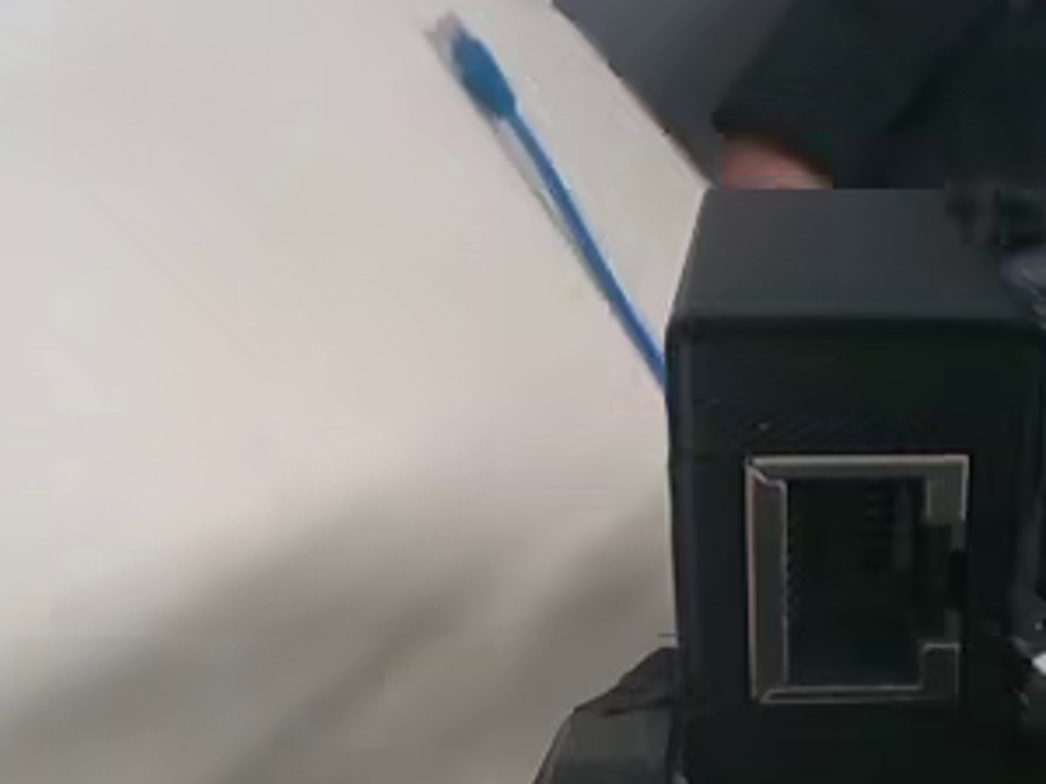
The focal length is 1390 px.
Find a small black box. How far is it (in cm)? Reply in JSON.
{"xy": [855, 369], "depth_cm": 8.1}
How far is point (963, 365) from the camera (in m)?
0.08
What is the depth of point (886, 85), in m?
0.70
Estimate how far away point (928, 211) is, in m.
0.11
